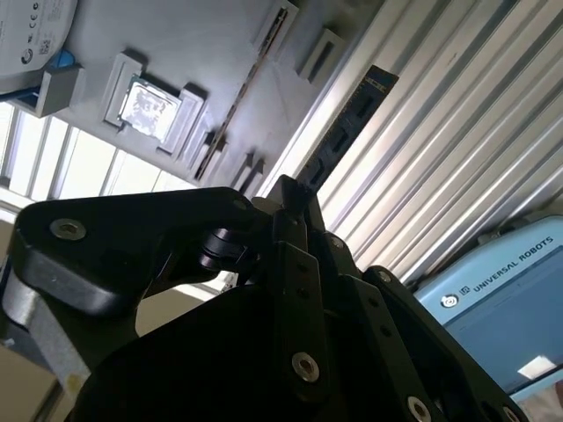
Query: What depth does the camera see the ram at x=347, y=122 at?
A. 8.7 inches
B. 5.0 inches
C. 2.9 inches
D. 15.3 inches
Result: B. 5.0 inches
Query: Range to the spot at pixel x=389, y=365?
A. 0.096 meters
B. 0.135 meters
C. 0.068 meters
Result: C. 0.068 meters
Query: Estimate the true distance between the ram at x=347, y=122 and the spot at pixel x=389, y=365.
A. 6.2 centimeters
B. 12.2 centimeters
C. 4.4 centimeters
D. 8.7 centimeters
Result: D. 8.7 centimeters
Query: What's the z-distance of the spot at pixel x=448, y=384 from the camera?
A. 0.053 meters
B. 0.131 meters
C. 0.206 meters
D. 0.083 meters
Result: D. 0.083 meters
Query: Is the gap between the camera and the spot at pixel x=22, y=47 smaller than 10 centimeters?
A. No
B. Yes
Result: A. No
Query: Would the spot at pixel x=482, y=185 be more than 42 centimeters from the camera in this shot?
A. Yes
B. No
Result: B. No
